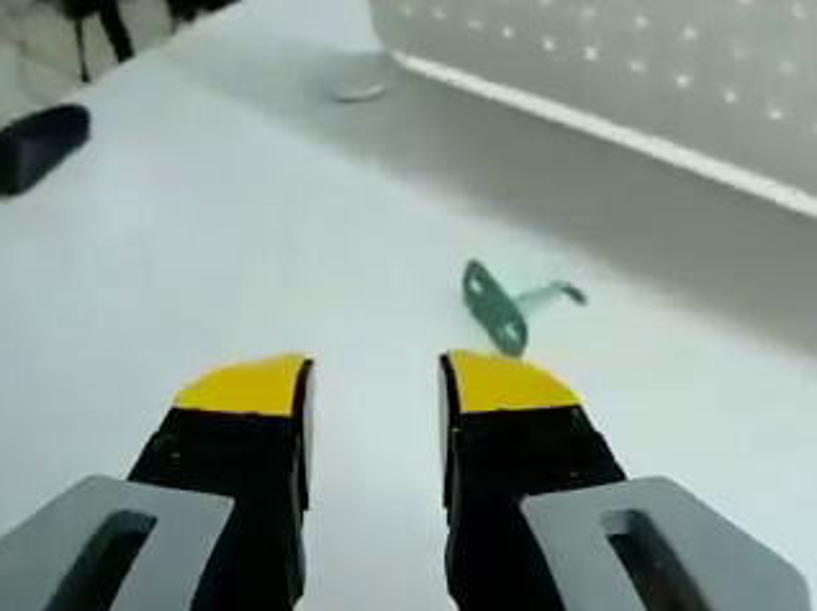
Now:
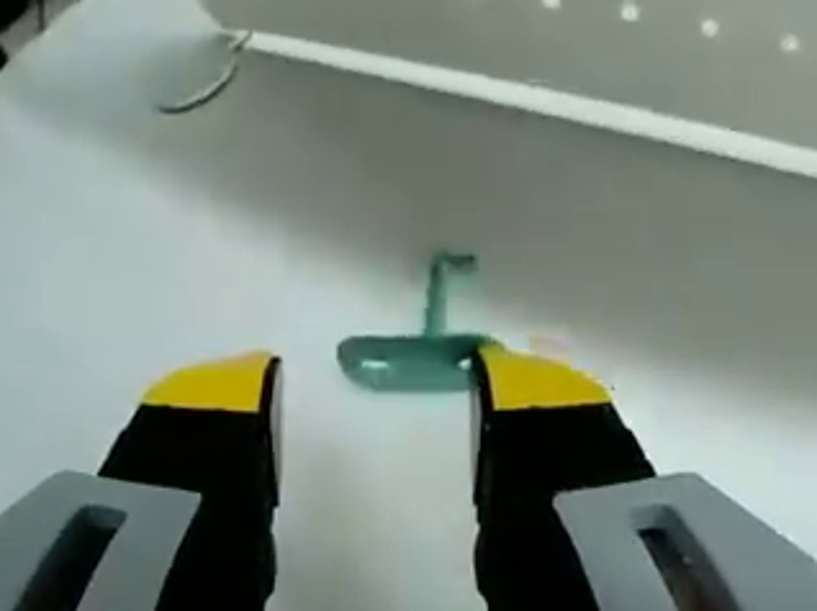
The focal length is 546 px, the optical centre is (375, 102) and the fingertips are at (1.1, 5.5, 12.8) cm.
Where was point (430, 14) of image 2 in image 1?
[555, 65]
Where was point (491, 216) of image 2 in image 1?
[596, 223]
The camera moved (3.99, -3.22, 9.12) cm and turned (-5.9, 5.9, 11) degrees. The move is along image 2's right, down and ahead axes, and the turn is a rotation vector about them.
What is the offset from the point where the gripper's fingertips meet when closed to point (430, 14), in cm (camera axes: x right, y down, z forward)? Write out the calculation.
In image 1: (555, 65)
Lens distortion: too large to triangulate
Depth by eye ≈ 19.8 cm
Right of the camera = (x - centre x) · depth / focal length = (430 - 375) · 19.8 / 546 = 2.0 cm
Down from the camera = (y - centre y) · depth / focal length = (14 - 102) · 19.8 / 546 = -3.2 cm
From the fingertips = (right, down, depth) - fingertips = (2.0, -3.2, 19.8) - (1.1, 5.5, 12.8) = (0.9, -8.7, 7.0) cm
Between the fingers? no
